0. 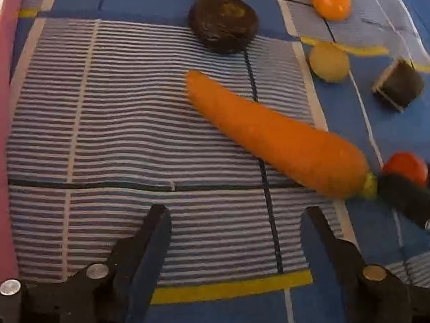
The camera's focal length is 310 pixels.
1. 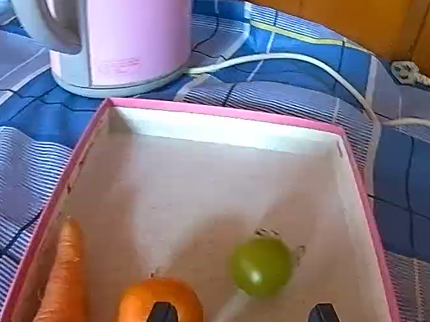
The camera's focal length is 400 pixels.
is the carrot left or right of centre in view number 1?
Left

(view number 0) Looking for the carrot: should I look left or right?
Right

